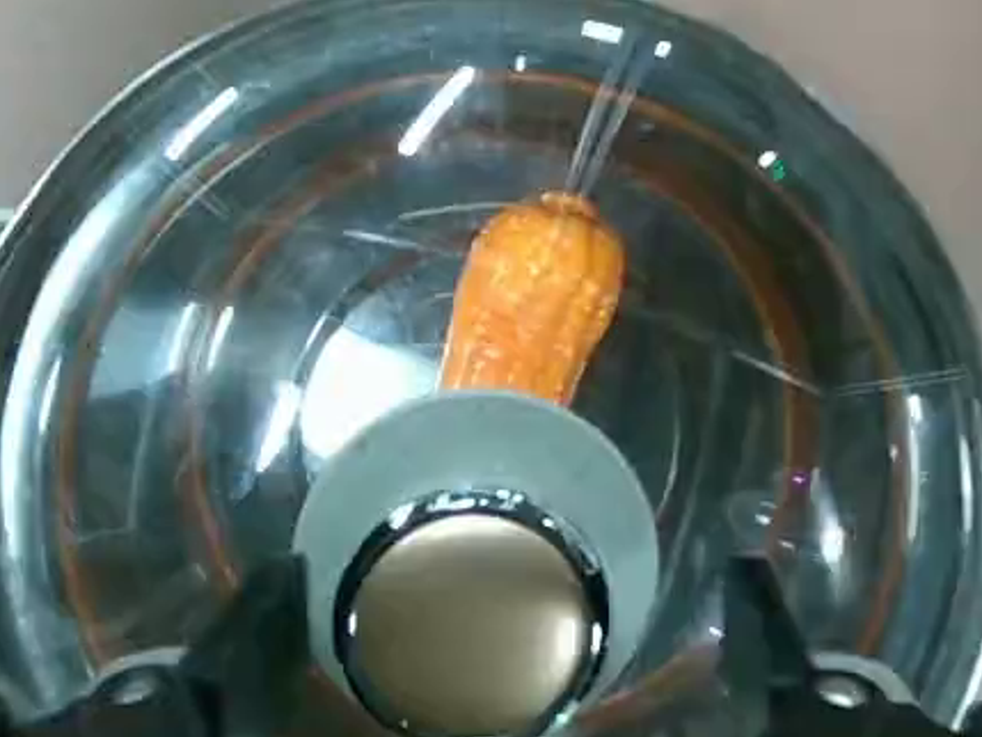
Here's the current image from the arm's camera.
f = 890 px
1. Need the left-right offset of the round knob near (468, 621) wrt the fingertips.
Left 0.7 centimetres
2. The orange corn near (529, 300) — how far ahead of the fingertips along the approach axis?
Approx. 8.8 centimetres
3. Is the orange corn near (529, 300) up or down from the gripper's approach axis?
Up
